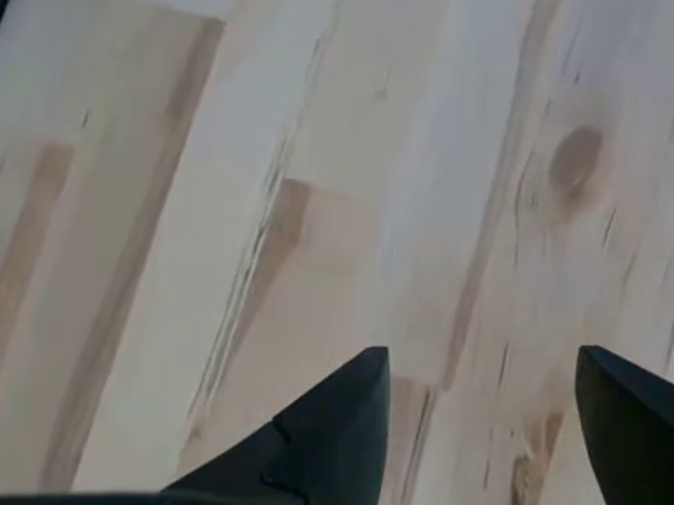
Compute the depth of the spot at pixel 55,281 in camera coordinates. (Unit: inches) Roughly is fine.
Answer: 10 inches or so.
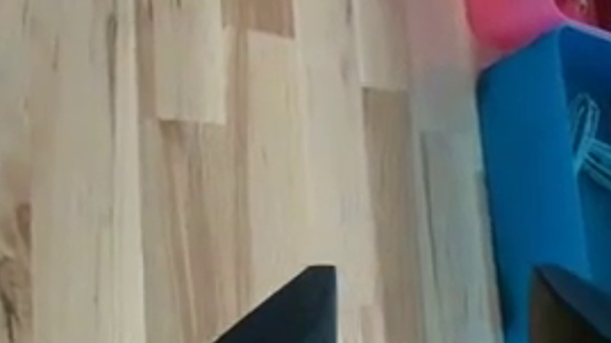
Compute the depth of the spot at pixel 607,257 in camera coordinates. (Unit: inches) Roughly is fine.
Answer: 21 inches or so.
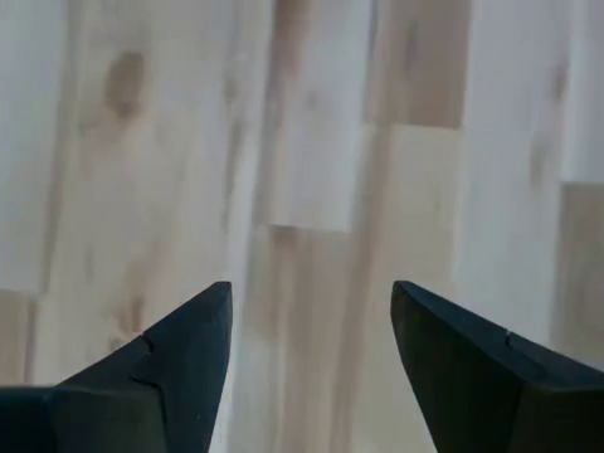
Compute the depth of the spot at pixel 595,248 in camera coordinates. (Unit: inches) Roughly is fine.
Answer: 7 inches or so.
